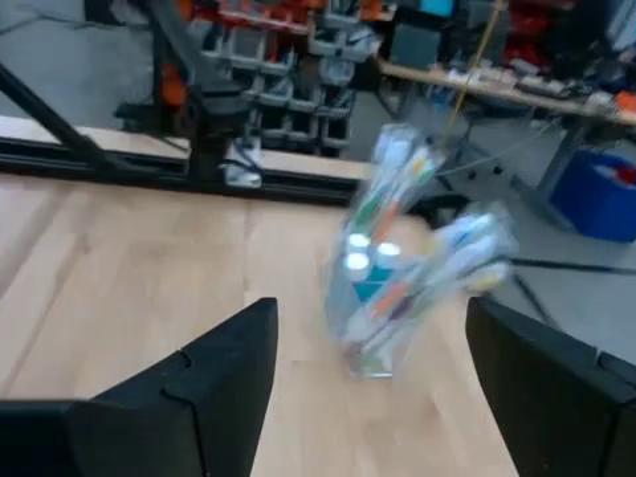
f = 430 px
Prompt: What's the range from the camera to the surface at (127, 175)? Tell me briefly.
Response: About 0.619 meters.

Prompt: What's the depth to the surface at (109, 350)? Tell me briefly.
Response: It's about 0.399 meters away.

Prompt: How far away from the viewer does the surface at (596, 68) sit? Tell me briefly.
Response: 2.943 meters or so.

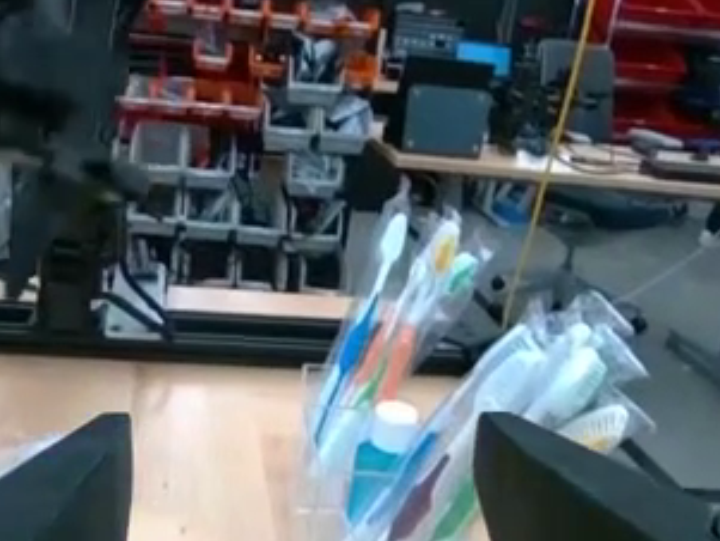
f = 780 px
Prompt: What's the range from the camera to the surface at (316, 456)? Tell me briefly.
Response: About 0.475 meters.

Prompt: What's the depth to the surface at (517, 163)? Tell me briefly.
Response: It's about 2.315 meters away.

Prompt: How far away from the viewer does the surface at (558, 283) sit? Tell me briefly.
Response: 3.382 meters or so.

